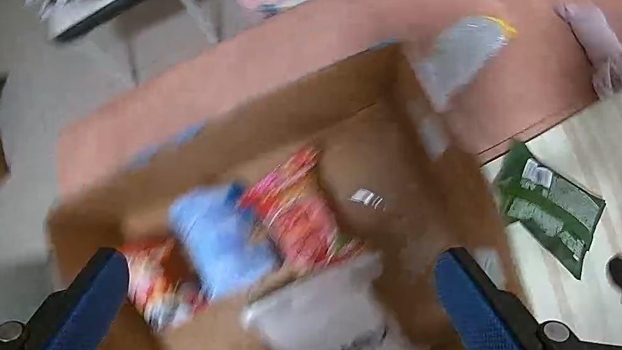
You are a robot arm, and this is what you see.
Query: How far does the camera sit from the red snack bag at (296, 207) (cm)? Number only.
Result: 34.0
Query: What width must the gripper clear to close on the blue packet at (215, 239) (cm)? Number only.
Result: 7.2
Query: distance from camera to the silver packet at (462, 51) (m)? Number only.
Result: 0.351
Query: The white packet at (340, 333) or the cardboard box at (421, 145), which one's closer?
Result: white packet
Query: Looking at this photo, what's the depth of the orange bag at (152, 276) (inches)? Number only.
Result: 13.0
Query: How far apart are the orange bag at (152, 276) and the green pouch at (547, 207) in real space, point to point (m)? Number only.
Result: 0.372
